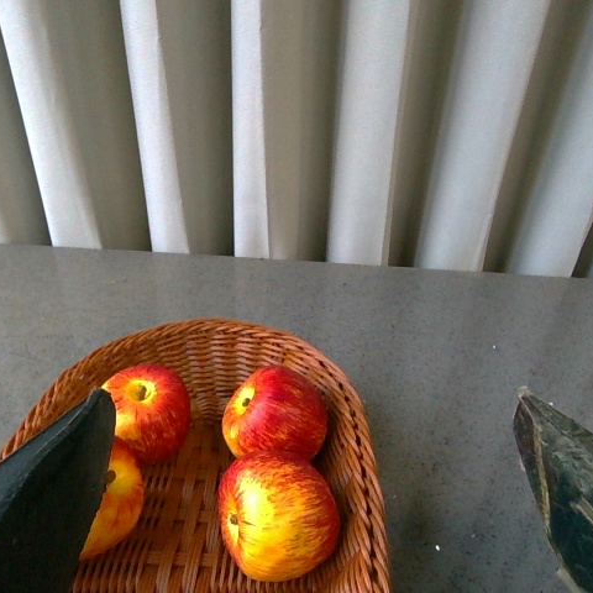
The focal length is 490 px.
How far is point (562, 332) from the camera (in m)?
0.56
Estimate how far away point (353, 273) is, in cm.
67.3
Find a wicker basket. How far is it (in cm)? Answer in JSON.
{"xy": [173, 550], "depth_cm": 31.3}
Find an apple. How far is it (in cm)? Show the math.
Position in the image: (278, 507)
Edges: (220, 524), (335, 505)
Span in the image = sqrt((335 - 220)^2 + (524 - 505)^2) = 117 px
Actual span: about 6.7 cm
Depth = focal length * actual span / span in the image = 490 * 6.7 / 117 = 28.1 cm
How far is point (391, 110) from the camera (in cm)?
57.0
